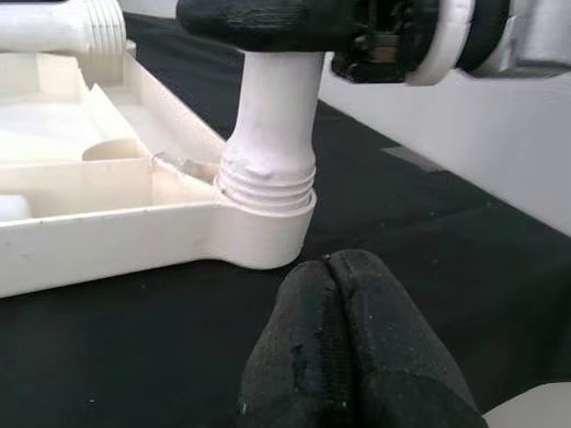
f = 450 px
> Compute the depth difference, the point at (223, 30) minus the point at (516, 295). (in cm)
-12.0
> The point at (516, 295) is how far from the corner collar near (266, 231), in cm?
18.3
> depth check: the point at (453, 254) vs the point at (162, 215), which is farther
point at (453, 254)
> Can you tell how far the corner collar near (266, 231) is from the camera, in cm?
24.3
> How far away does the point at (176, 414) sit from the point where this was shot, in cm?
17.7
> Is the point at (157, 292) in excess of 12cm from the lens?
yes
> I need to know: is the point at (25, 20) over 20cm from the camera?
yes
